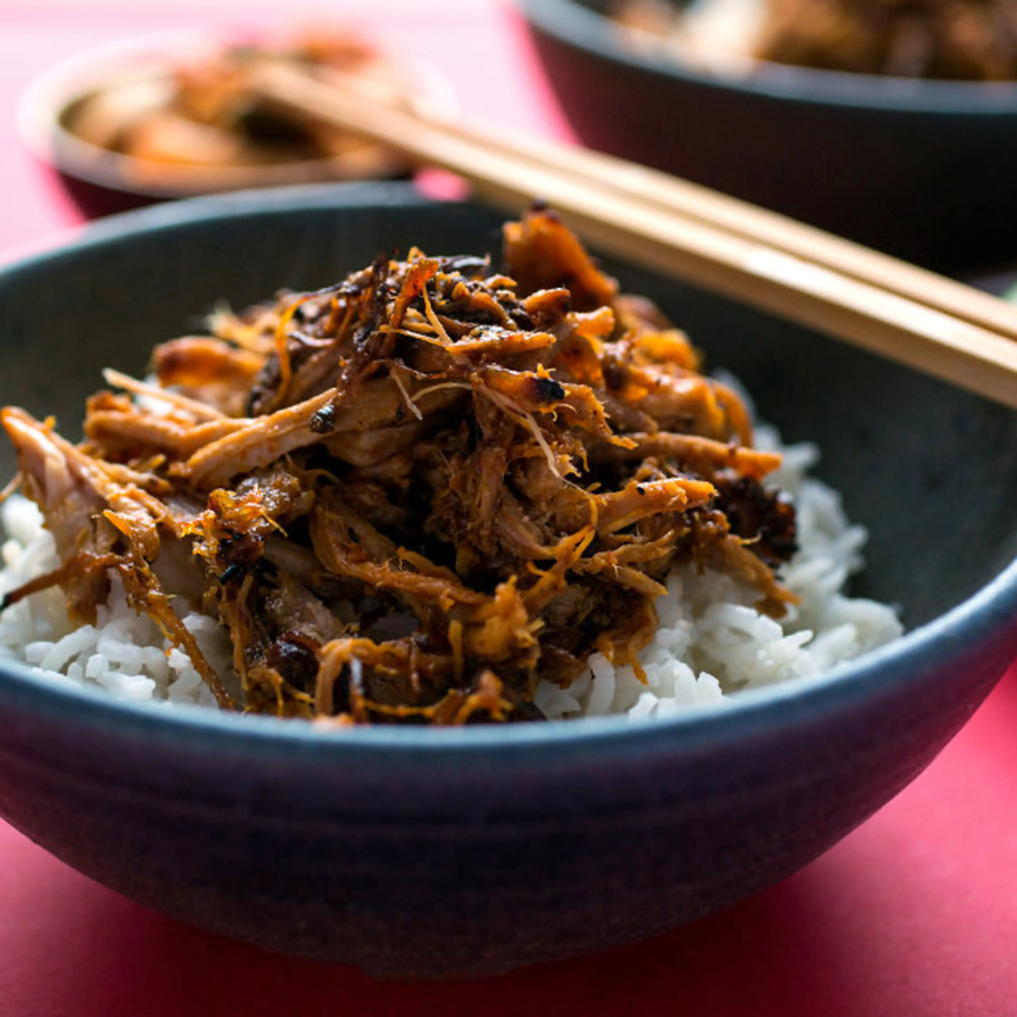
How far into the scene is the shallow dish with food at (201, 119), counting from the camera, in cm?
54.6 centimeters.

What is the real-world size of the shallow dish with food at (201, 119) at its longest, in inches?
4.5 inches.

